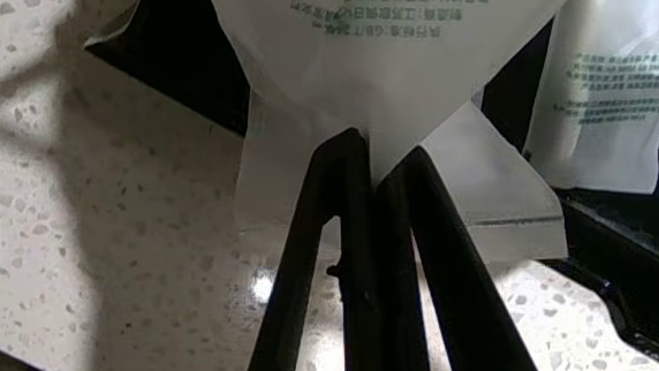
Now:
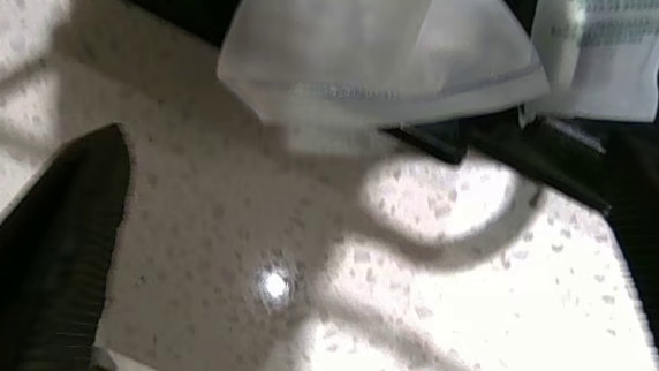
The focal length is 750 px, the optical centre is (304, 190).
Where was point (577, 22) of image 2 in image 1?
[580, 100]
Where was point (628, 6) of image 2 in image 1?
[632, 85]
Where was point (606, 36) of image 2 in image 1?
[609, 113]
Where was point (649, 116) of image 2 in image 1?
[648, 190]
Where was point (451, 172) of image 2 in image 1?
hidden
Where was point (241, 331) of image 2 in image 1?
out of view
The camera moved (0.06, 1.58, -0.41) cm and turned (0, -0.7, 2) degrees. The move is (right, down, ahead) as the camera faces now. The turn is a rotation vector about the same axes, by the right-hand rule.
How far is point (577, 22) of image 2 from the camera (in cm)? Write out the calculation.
In image 1: (580, 100)
Lens distortion: small
Without the rotation = (580, 100) rotated by (0, 0.7, -2) degrees = (587, 90)
Disparity in y = 90 - 22 = 68 px
Pixels from centre = 90 - 190 = -100 px
Depth = (focal length × move down - pixels from centre × move ahead) / disparity = (750 × 1.58 - (-100) × (-0.41)) / 68 = (1185 - 41) / 68 = 1144 / 68 = 16.8 cm
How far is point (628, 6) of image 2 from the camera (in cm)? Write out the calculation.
In image 1: (632, 85)
Lens distortion: small
Without the rotation = (632, 85) rotated by (0, 0.7, -2) degrees = (639, 73)
Disparity in y = 73 - 6 = 67 px
Pixels from centre = 73 - 190 = -117 px
Depth = (focal length × move down - pixels from centre × move ahead) / disparity = (750 × 1.58 - (-117) × (-0.41)) / 67 = (1185 - 47.97) / 67 = 1137.03 / 67 = 17.0 cm
